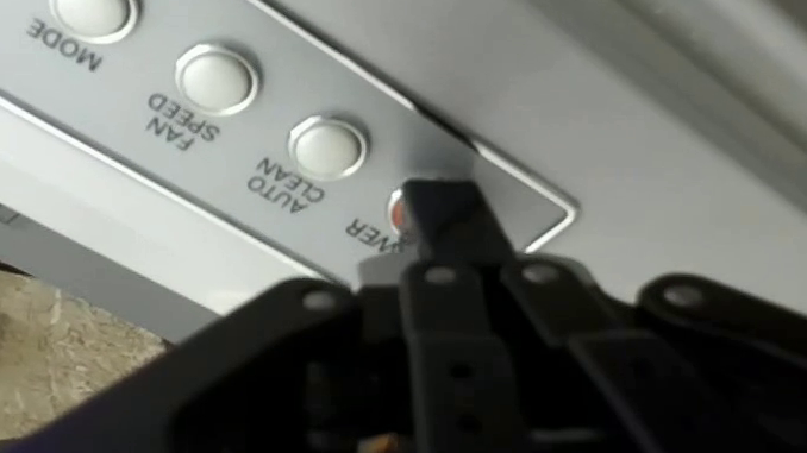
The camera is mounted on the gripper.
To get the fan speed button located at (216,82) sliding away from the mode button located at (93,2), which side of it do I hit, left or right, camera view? left
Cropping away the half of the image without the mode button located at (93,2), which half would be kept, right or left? left
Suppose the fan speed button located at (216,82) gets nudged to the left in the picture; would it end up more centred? no
